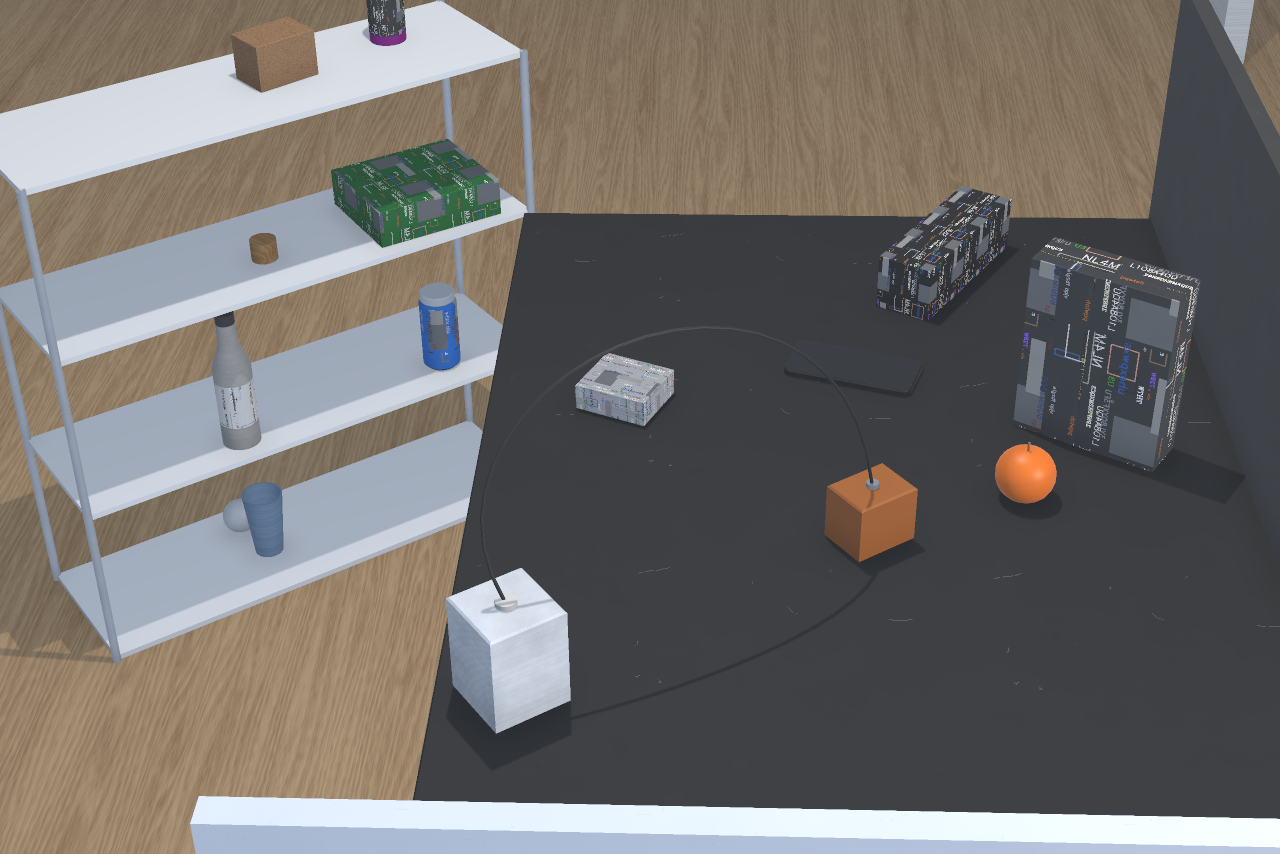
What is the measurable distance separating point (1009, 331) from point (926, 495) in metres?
0.353

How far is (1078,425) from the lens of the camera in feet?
6.944

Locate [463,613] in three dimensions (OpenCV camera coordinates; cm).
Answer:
(-15.5, 16.3, 174.3)

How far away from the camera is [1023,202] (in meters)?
4.361

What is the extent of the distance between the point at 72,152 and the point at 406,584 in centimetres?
91.2

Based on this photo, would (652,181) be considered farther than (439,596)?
Yes

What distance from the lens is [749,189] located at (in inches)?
174.31

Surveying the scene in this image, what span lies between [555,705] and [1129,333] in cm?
71.0

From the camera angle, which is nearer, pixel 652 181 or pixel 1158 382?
pixel 1158 382

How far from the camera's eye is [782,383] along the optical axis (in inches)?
88.30

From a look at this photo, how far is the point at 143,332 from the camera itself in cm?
287.5

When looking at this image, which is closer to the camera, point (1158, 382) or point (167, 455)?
point (1158, 382)

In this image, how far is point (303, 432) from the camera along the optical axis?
314.0cm

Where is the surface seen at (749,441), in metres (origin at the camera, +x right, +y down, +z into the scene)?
(0.118, 0.016, 2.147)

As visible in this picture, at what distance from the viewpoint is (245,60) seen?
2.910 meters

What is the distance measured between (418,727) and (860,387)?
106.9cm

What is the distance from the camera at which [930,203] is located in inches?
171.75
